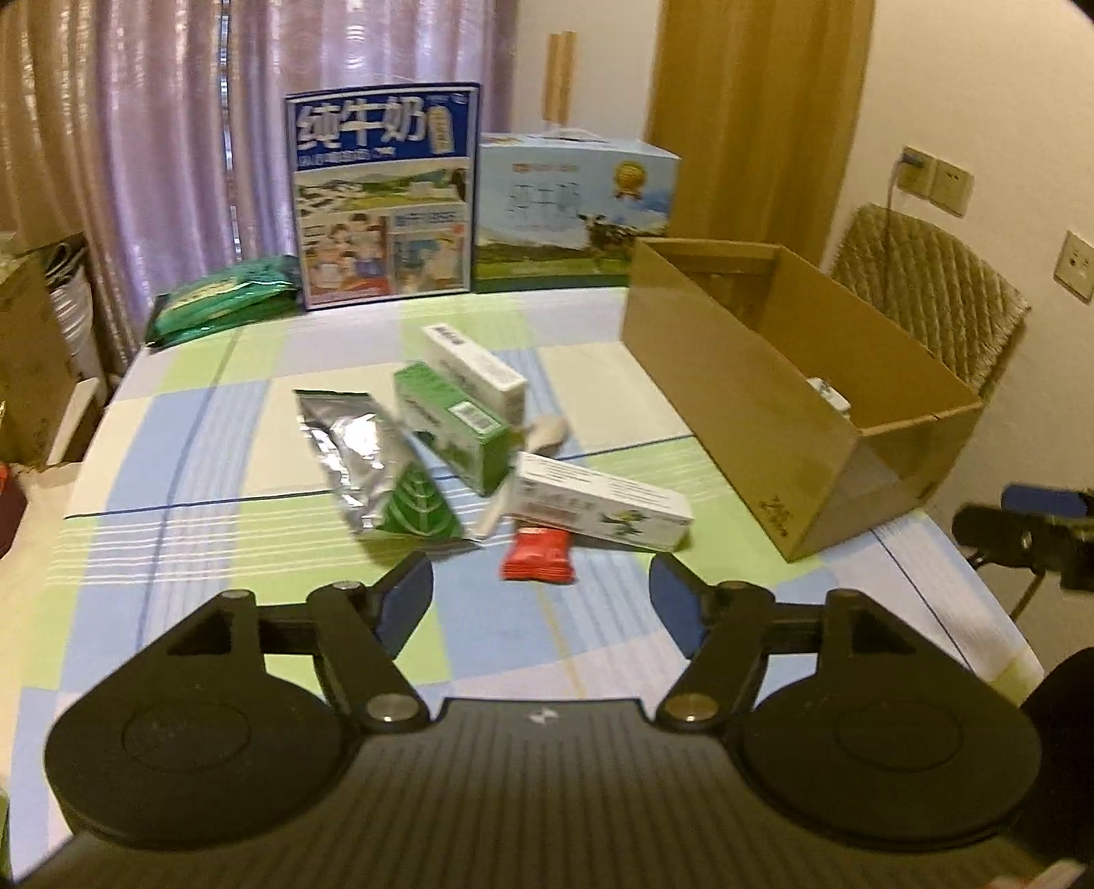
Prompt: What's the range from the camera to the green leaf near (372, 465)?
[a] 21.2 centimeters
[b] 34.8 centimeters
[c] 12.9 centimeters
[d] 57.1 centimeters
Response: b

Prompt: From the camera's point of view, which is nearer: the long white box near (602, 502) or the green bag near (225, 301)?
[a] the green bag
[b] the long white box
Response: b

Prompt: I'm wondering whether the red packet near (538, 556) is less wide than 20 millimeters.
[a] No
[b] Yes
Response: a

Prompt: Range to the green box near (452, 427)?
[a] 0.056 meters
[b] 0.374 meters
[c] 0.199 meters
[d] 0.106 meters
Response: b

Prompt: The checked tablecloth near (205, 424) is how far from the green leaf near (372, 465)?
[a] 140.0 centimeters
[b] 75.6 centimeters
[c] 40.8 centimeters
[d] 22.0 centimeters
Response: d

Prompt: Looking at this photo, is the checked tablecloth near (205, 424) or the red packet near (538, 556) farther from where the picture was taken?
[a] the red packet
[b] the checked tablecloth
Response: b

